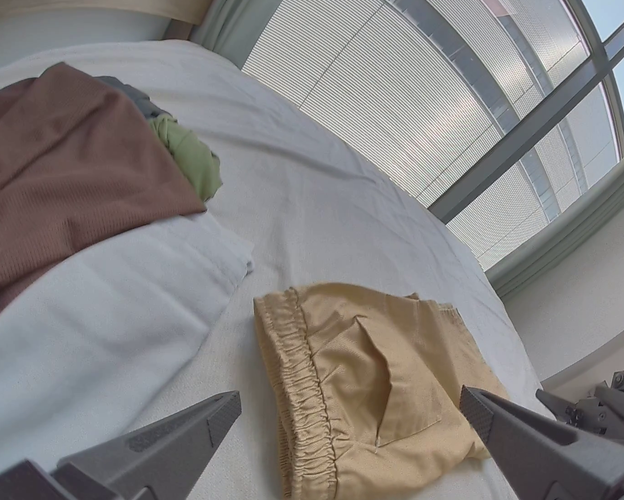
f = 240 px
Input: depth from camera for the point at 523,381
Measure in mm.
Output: 485
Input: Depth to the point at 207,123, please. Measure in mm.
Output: 375
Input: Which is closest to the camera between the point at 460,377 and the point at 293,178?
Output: point at 460,377
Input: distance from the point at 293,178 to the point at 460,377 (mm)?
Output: 439
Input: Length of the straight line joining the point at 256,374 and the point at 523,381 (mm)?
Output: 828
